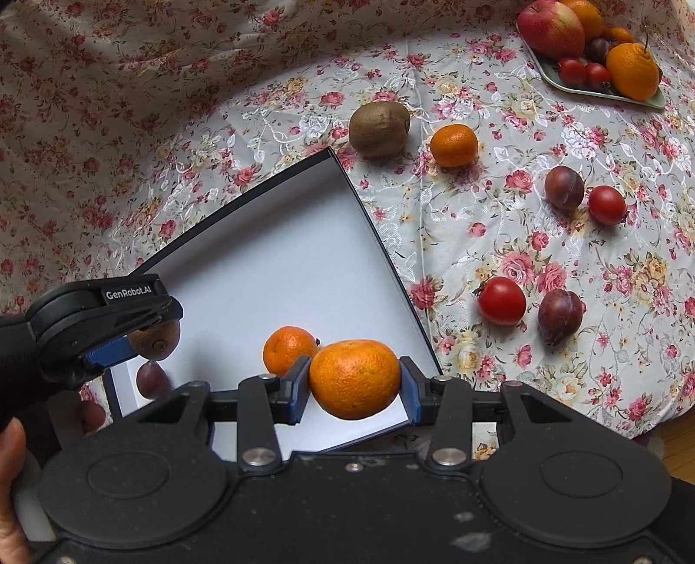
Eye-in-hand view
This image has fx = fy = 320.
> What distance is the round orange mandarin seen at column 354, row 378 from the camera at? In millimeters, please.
The depth is 108mm.
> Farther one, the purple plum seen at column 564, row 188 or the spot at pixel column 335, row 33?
The spot at pixel column 335, row 33.
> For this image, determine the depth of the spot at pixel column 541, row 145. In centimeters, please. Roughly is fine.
Somewhere near 24cm.
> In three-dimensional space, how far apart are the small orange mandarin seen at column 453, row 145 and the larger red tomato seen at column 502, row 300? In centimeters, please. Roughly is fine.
Best guess: 12cm.
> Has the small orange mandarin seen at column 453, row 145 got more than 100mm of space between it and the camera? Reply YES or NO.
YES
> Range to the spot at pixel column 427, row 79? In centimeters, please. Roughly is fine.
I'd estimate 28cm.
